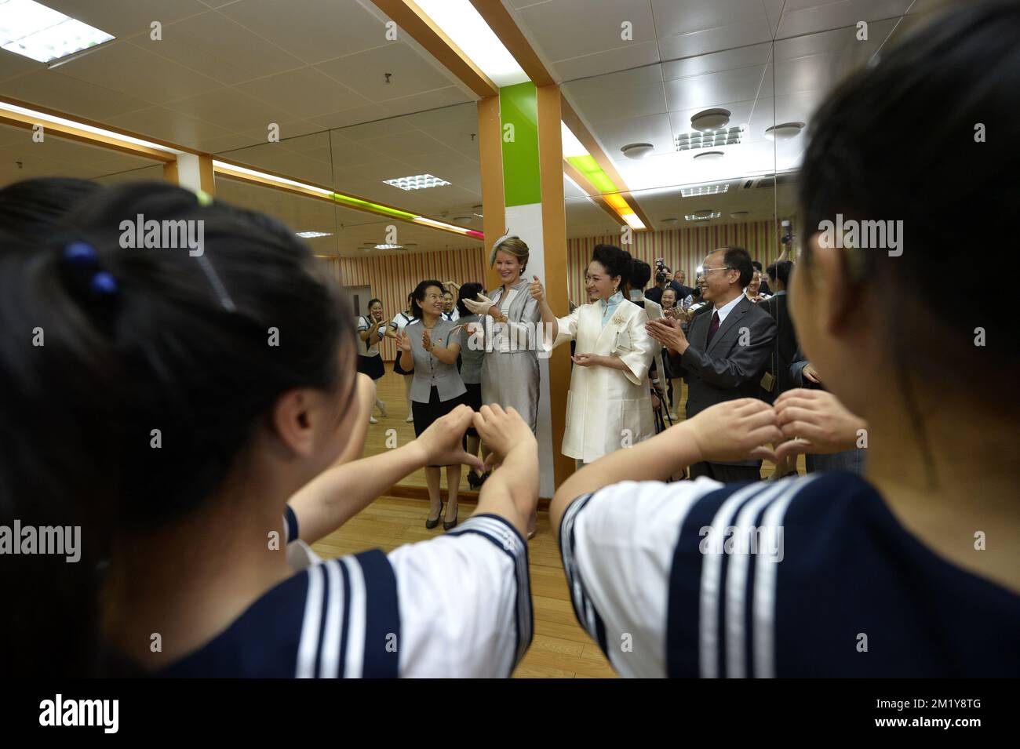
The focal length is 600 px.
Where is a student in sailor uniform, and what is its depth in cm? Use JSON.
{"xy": [267, 463], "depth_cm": 44.2}
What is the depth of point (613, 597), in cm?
44.4
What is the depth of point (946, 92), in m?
0.335
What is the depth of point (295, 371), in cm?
43.0
